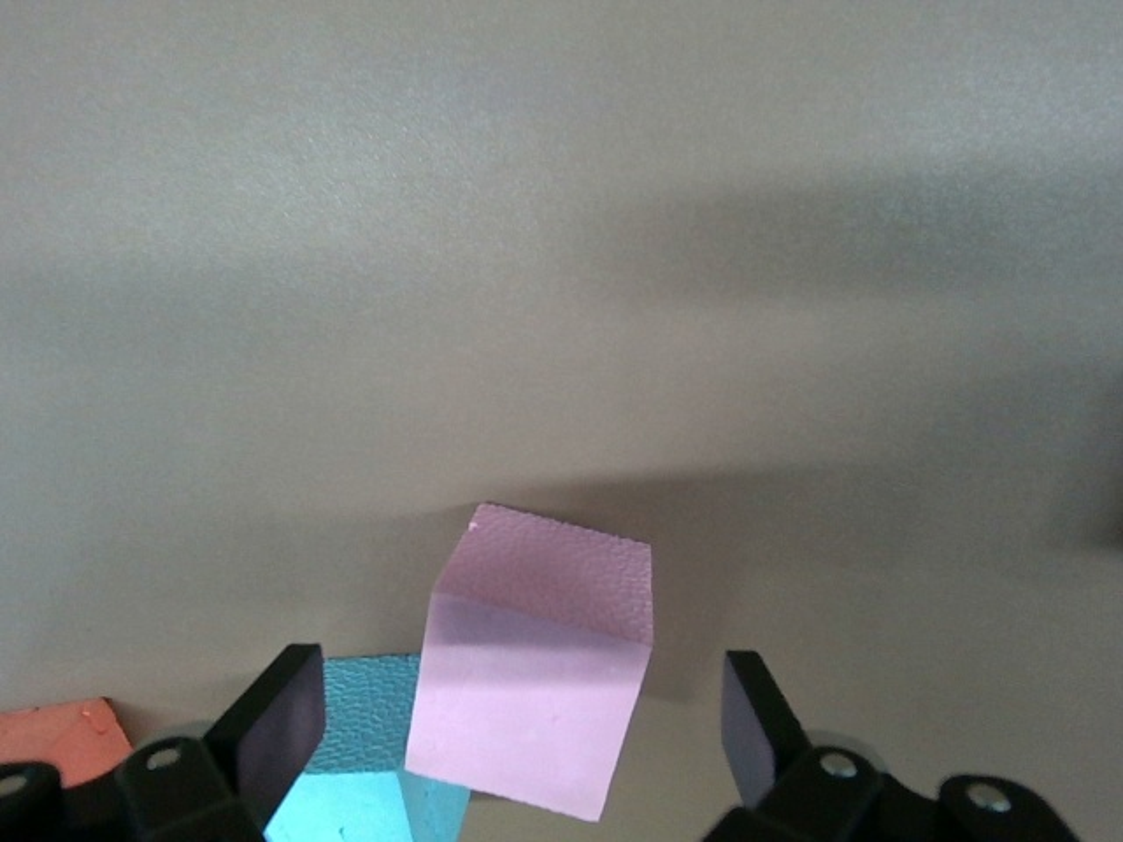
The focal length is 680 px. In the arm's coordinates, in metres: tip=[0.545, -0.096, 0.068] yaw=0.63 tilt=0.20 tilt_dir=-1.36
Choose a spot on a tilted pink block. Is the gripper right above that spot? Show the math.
Tilted pink block: pixel (536, 676)
Where the gripper would land: (533, 647)
Error right in the image ≈ 0.001 m
Error up in the image ≈ -0.009 m
Image right, in the arm's axes = (cos(yaw), sin(yaw)) = (cos(0.63), sin(0.63)) = (0.808, 0.589)
Image up, in the arm's axes = (-sin(yaw), cos(yaw)) = (-0.589, 0.808)
Move = error right * image right + error up * image up = 0.001 * (0.808, 0.589) + (-0.009) * (-0.589, 0.808) = (0.006, -0.007) m
New position = tip + move = (0.545, -0.096) + (0.006, -0.007) = (0.551, -0.103) m
Distance to move = sqrt(0.006^2 + (-0.007)^2) = 0.009 m
Lined up (within 0.02 m)? 0.009 < 0.02, so yes
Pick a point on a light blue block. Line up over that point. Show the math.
Light blue block: pixel (360, 755)
Where the gripper would land: (533, 647)
Error right in the image ≈ -0.057 m
Error up in the image ≈ -0.048 m
Image right, in the arm's axes = (cos(yaw), sin(yaw)) = (cos(0.63), sin(0.63)) = (0.808, 0.589)
Image up, in the arm's axes = (-sin(yaw), cos(yaw)) = (-0.589, 0.808)
Move = error right * image right + error up * image up = -0.057 * (0.808, 0.589) + (-0.048) * (-0.589, 0.808) = (-0.018, -0.072) m
New position = tip + move = (0.545, -0.096) + (-0.018, -0.072) = (0.527, -0.168) m
Distance to move = sqrt((-0.018)^2 + (-0.072)^2) = 0.074 m
Lined up before moving (within 0.02 m)? 0.074 >= 0.02, so no
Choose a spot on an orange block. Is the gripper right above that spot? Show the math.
Orange block: pixel (62, 737)
Where the gripper would land: (533, 647)
Error right in the image ≈ -0.187 m
Error up in the image ≈ -0.074 m
Image right, in the arm's axes = (cos(yaw), sin(yaw)) = (cos(0.63), sin(0.63)) = (0.808, 0.589)
Image up, in the arm's axes = (-sin(yaw), cos(yaw)) = (-0.589, 0.808)
Move = error right * image right + error up * image up = -0.187 * (0.808, 0.589) + (-0.074) * (-0.589, 0.808) = (-0.108, -0.170) m
New position = tip + move = (0.545, -0.096) + (-0.108, -0.170) = (0.437, -0.266) m
Distance to move = sqrt((-0.108)^2 + (-0.170)^2) = 0.201 m
Lined up (within 0.02 m)? 0.201 >= 0.02, so no
